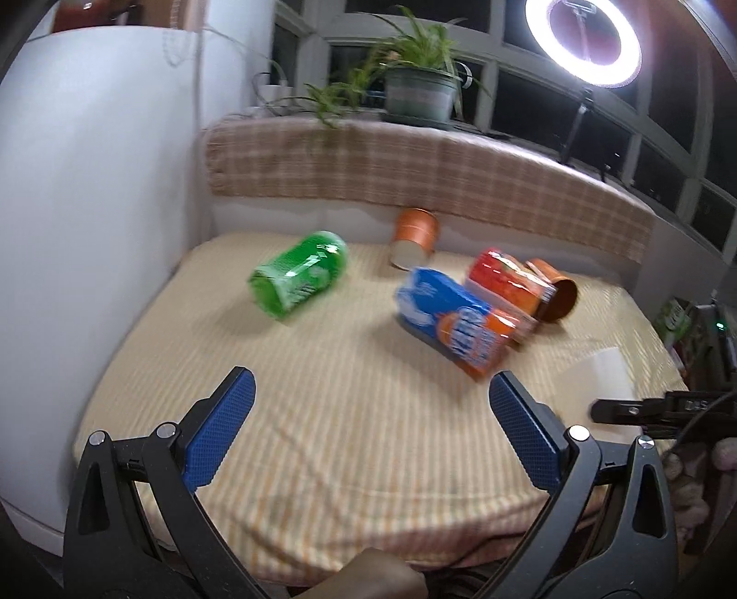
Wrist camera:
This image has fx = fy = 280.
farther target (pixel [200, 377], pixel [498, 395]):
pixel [200, 377]
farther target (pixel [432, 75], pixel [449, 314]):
pixel [432, 75]
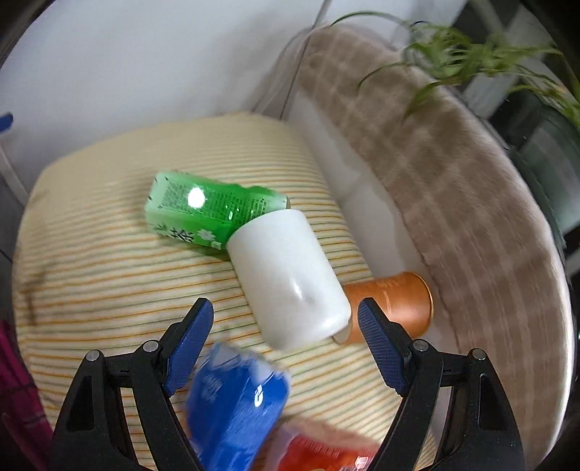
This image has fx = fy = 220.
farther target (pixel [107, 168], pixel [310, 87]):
pixel [310, 87]
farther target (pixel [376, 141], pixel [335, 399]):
pixel [376, 141]
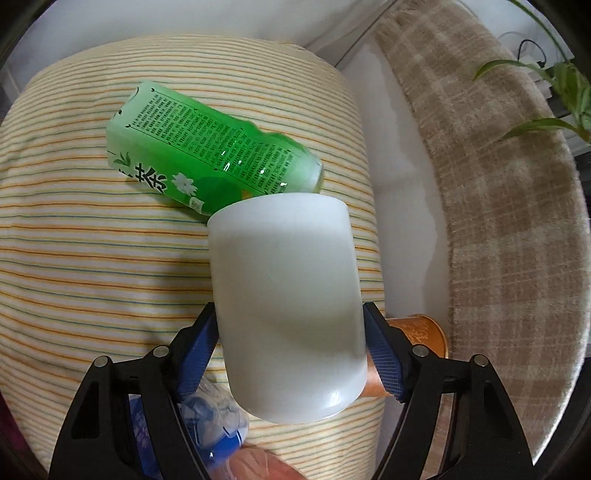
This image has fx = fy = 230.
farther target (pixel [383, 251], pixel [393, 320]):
pixel [383, 251]
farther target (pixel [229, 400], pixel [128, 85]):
pixel [128, 85]
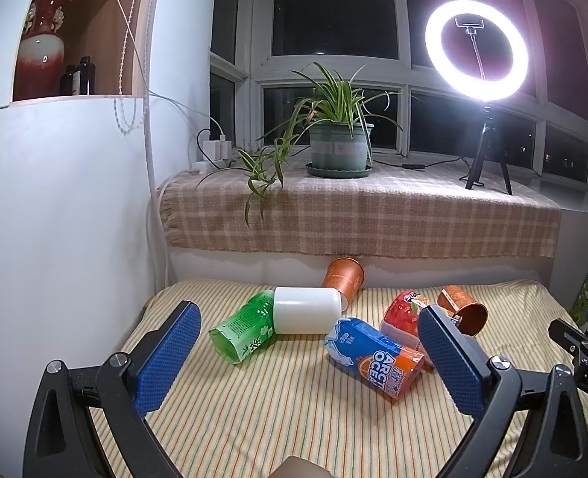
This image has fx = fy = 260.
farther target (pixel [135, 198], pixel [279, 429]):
pixel [135, 198]
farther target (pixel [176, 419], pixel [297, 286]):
pixel [297, 286]
